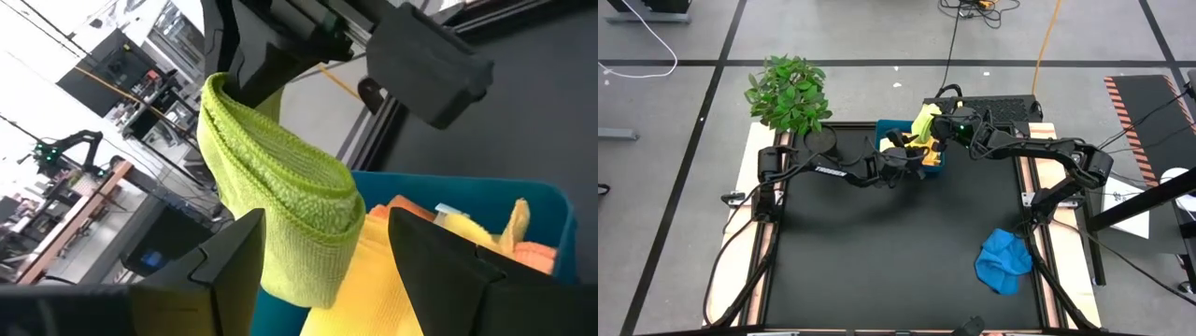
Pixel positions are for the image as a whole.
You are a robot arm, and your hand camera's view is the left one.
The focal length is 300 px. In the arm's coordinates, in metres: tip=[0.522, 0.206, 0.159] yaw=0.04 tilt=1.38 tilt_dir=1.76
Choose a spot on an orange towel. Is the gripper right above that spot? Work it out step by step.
Orange towel: pixel (536, 252)
Where the gripper would land: (331, 225)
Gap right in the image: about 0.057 m
Gap up in the image: about 0.003 m
Image right, in the arm's axes = (cos(yaw), sin(yaw)) = (cos(0.04), sin(0.04)) = (0.999, 0.040)
Image up, in the arm's axes = (-sin(yaw), cos(yaw)) = (-0.040, 0.999)
Move = gap right * image right + gap up * image up = 0.057 * (0.999, 0.040) + 0.003 * (-0.040, 0.999) = (0.057, 0.005) m
Goal = tip + move = (0.522, 0.206) + (0.057, 0.005) = (0.579, 0.211) m
Distance to move = sqrt(0.057^2 + 0.005^2) = 0.057 m
Lined up (within 0.02 m)? 0.057 >= 0.02, so no
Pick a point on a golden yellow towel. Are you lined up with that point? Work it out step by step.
Golden yellow towel: pixel (374, 271)
Where the gripper would land: (331, 225)
Gap right in the image: about -0.019 m, ignoring height (the point only appears right of the landing spot because of the viewpoint)
Gap up in the image: about 0.040 m, ignoring height (the point only appears below the landing spot because of the viewpoint)
Image right, in the arm's axes = (cos(yaw), sin(yaw)) = (cos(0.04), sin(0.04)) = (0.999, 0.040)
Image up, in the arm's axes = (-sin(yaw), cos(yaw)) = (-0.040, 0.999)
Move = gap right * image right + gap up * image up = -0.019 * (0.999, 0.040) + 0.040 * (-0.040, 0.999) = (-0.021, 0.039) m
Goal = tip + move = (0.522, 0.206) + (-0.021, 0.039) = (0.501, 0.245) m
Distance to move = sqrt((-0.021)^2 + 0.039^2) = 0.044 m
Lined up (within 0.02 m)? 0.044 >= 0.02, so no
